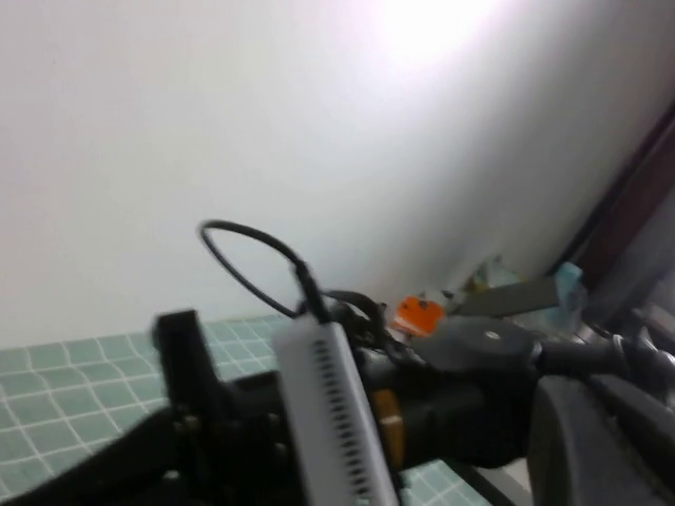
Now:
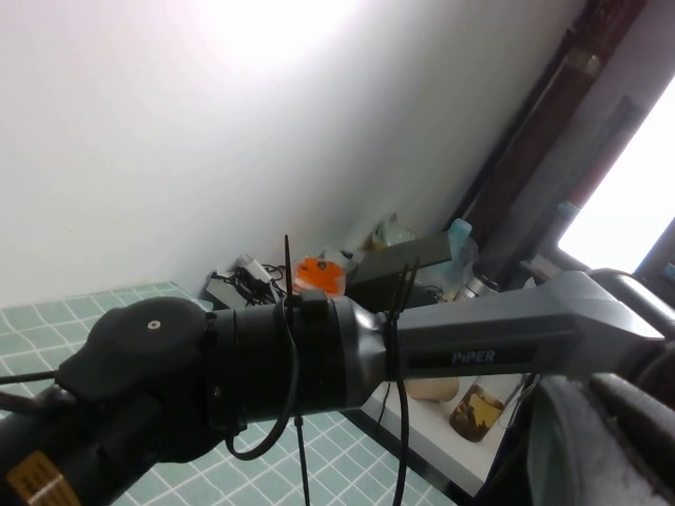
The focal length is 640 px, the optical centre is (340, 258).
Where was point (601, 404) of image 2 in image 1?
on the gripper
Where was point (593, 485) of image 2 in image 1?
on the gripper
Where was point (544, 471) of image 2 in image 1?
on the gripper
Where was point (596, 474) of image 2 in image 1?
on the gripper
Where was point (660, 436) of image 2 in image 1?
on the gripper
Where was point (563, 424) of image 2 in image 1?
on the gripper
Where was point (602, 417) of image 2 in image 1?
on the gripper
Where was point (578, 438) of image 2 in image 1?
on the gripper
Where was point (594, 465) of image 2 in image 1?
on the gripper
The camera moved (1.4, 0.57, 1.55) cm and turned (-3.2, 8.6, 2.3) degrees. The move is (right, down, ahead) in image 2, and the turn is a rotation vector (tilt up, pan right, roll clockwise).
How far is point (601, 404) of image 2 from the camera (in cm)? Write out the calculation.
Same point in image 1: it moves with the camera, so can't triangulate
Estimated depth ≈ 10.1 cm
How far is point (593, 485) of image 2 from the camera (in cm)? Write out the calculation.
Same point in image 1: it moves with the camera, so can't triangulate
Estimated depth ≈ 7.8 cm
